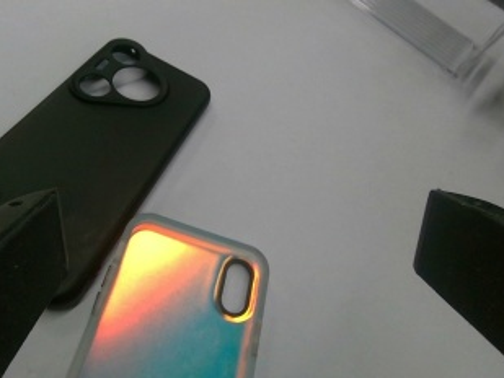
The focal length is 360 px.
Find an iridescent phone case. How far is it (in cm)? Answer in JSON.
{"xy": [172, 325], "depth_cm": 16.2}
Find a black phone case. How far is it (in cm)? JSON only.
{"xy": [61, 160], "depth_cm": 17.8}
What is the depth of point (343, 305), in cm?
19.1
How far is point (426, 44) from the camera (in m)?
0.360
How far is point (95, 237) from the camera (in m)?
0.164
